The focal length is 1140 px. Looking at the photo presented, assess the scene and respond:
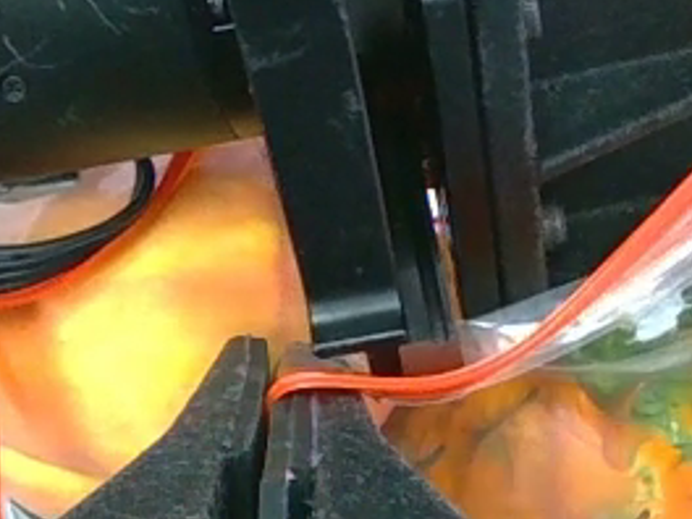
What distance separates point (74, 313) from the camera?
172 millimetres

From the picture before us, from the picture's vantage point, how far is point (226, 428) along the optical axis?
0.110 meters

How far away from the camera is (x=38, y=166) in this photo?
128mm

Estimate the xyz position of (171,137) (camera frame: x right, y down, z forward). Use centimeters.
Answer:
(-1.9, -1.4, 12.6)

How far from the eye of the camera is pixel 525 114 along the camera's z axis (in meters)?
0.117

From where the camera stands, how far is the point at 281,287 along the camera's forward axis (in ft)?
0.537

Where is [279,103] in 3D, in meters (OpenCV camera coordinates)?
(-0.006, -0.015, 0.106)

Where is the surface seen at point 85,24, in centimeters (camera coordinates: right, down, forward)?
(-2.6, -2.3, 11.1)

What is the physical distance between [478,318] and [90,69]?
0.053 m

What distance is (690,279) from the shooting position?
0.467ft

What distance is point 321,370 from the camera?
0.126 m

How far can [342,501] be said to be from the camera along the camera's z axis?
0.300 ft

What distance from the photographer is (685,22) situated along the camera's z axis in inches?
4.98
